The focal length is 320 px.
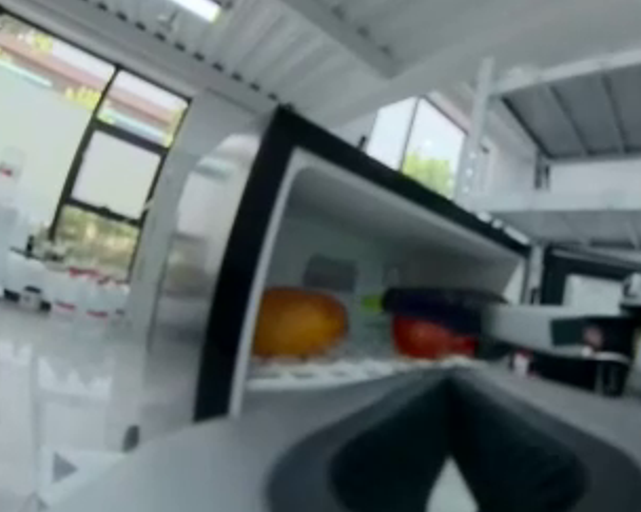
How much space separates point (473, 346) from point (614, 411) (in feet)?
1.193

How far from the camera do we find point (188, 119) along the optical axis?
3356mm

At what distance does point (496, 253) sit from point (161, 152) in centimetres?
377.5

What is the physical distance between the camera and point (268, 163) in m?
0.206

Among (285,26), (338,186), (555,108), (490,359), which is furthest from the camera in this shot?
(285,26)

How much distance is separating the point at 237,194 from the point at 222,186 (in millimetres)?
55

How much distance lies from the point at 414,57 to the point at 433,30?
37.4 cm

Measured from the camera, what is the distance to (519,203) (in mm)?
701

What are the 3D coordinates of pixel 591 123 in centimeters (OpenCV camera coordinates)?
(93.9, -47.4, 78.8)

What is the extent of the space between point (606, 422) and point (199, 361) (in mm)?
202

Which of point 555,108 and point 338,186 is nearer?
point 338,186

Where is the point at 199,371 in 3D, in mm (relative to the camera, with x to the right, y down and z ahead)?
(-75, 69, 200)

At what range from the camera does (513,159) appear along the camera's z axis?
15.865ft

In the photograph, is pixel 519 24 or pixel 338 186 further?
pixel 519 24

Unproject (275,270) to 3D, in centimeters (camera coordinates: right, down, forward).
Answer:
(-5.9, 1.9, 43.8)

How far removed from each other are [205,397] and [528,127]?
1.307 meters

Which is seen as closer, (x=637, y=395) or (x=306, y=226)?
(x=637, y=395)

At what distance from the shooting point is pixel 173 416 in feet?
0.821

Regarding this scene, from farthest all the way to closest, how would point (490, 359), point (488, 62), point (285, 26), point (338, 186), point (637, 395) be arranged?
point (285, 26)
point (488, 62)
point (490, 359)
point (338, 186)
point (637, 395)

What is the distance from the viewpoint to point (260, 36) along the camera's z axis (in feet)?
8.401

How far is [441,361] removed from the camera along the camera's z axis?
1.193 ft

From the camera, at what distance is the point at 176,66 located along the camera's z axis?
315.6cm

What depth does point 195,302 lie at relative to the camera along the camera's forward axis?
0.239 metres
